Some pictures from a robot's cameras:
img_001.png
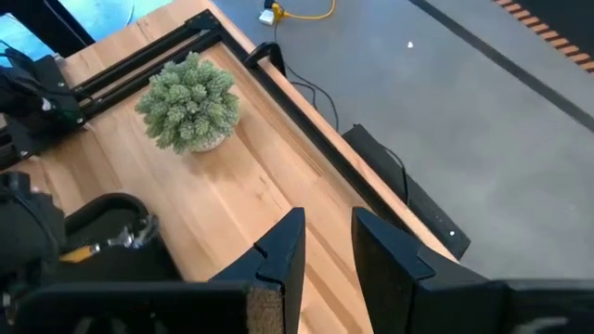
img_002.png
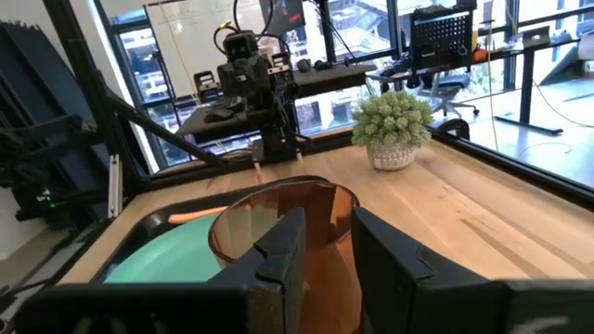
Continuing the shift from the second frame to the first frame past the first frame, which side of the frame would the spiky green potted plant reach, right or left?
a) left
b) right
a) left
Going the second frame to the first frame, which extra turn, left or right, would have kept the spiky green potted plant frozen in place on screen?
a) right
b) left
b) left
